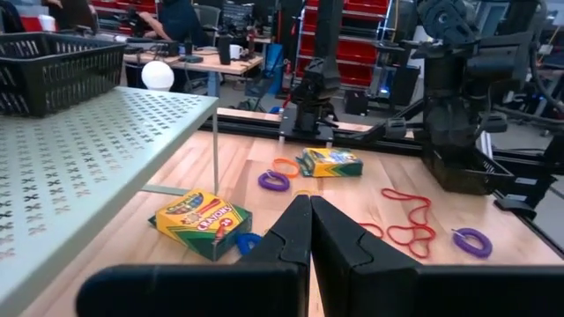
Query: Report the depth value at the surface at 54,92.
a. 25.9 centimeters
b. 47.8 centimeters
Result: a
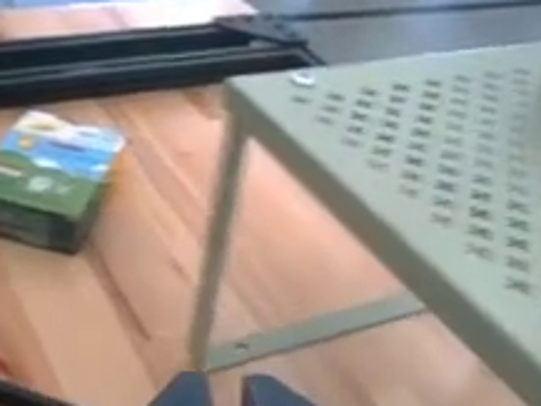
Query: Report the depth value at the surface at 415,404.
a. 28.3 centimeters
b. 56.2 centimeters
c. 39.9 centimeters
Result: c
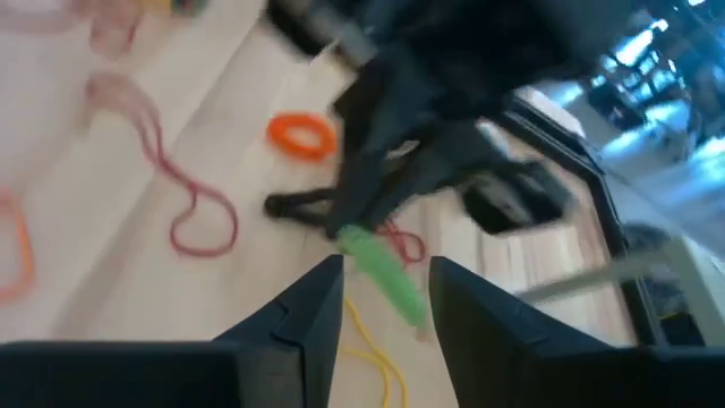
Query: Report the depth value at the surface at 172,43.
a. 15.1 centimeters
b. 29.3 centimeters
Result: b
